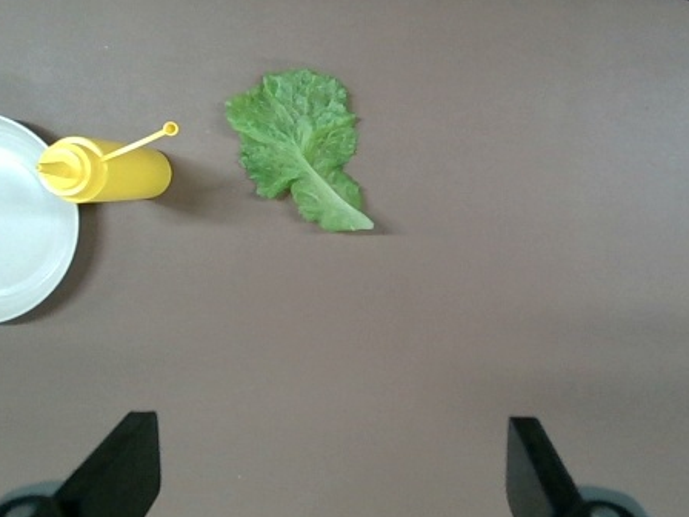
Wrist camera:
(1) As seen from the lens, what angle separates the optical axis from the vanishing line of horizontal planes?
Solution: 82 degrees
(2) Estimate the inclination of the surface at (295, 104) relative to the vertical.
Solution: 80 degrees
